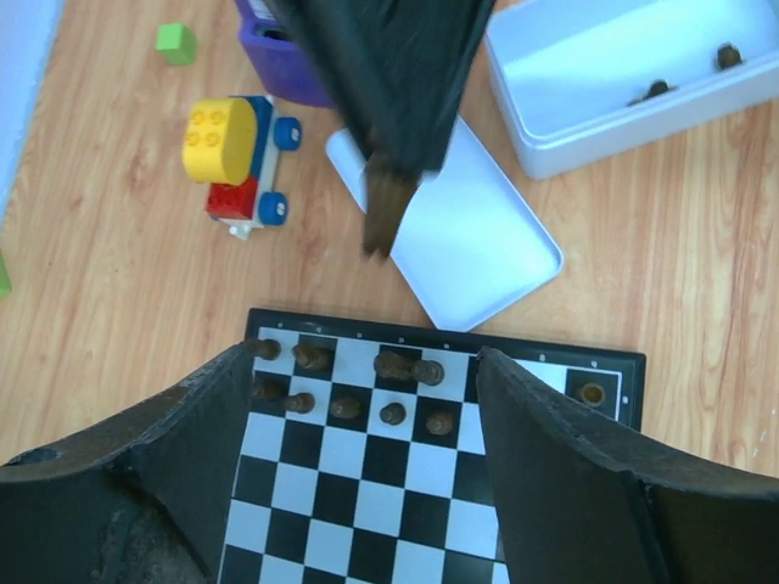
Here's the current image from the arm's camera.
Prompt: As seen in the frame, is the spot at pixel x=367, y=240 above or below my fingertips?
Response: above

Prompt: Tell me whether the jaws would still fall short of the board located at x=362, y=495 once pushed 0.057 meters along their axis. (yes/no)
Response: no

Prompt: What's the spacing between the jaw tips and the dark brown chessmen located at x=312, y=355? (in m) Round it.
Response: 0.21

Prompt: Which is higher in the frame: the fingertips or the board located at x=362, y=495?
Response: the fingertips

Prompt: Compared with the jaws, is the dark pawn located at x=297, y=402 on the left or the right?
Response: left

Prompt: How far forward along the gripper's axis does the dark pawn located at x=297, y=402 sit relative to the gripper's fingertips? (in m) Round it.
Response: 0.09

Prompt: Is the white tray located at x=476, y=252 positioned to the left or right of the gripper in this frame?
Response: right

